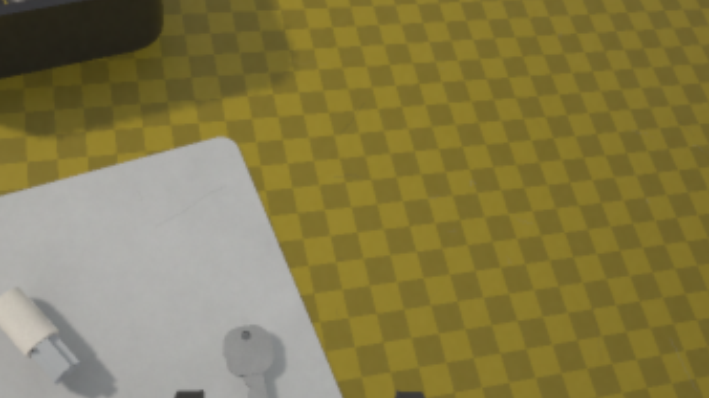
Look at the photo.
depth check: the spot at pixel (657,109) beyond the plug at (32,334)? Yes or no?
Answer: yes
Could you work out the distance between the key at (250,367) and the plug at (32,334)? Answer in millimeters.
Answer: Looks like 86 millimeters.
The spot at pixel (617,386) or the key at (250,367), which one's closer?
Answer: That's the key at (250,367).
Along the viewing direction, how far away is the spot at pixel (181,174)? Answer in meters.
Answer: That's 0.289 meters.
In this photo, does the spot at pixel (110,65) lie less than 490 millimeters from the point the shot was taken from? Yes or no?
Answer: yes
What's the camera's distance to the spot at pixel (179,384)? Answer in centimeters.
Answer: About 25.0 centimeters from the camera.
